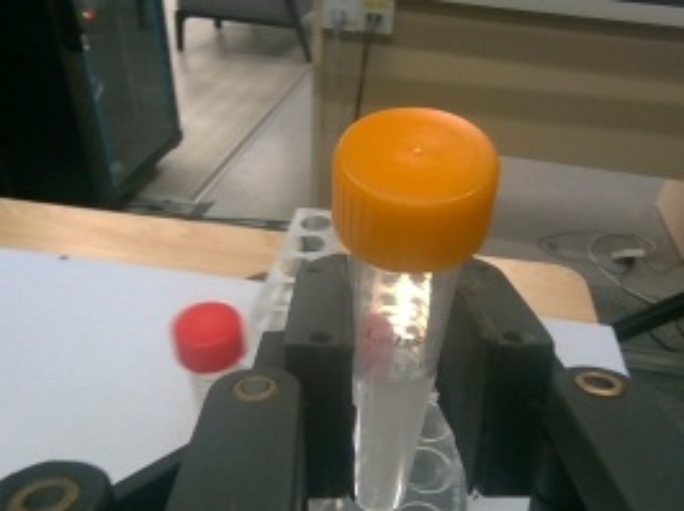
Question: If a spotlight sweeping sideways lit the orange-capped tube located at (412, 160) first and then the red cap located at (209, 340), which way was it moving, left or right? Answer in JSON.
Answer: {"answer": "left"}

Question: If the camera's view of one object were obstructed by the other after lining them up, which would be doing the obstructing, the red cap located at (209, 340) or the orange-capped tube located at (412, 160)? Answer in JSON.
Answer: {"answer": "the orange-capped tube"}

Question: If the orange-capped tube located at (412, 160) had been mistakenly moved to exactly where the red cap located at (209, 340) is, which way would it need to go back in the image, left or right? Answer in JSON.
Answer: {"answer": "right"}

Question: If a sensor reports each object's distance from the lens in meters, which reading would be lower, the orange-capped tube located at (412, 160) or the red cap located at (209, 340)? Answer in JSON.
Answer: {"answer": "the orange-capped tube"}

